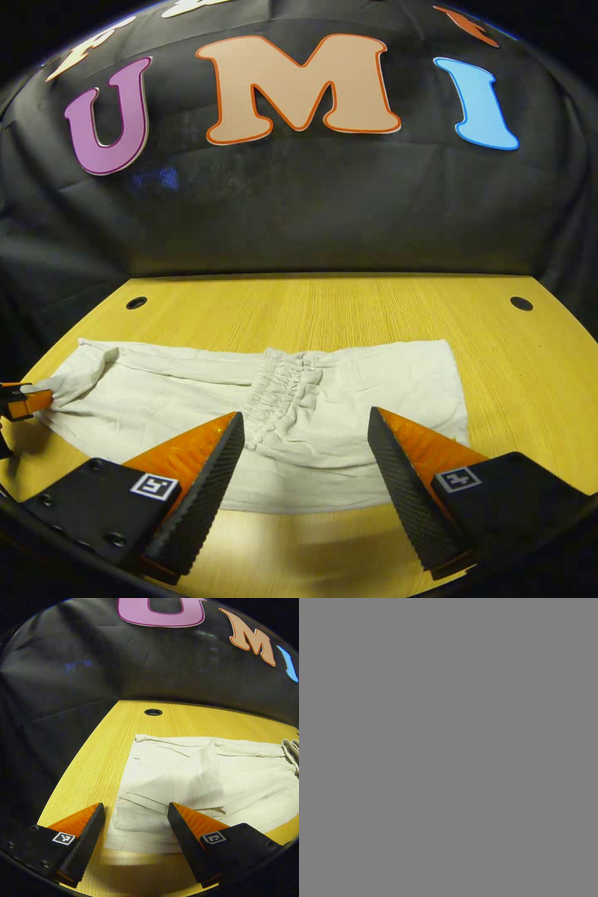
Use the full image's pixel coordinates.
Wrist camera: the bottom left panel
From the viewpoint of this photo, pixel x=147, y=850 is 3.7 inches away.
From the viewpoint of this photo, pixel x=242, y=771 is 7.3 inches away.
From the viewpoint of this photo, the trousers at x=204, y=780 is 6.7 inches away.
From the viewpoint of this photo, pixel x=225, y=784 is 6.5 inches away.
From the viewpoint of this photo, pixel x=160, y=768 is 7.7 inches away.
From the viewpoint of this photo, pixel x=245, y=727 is 13.7 inches away.
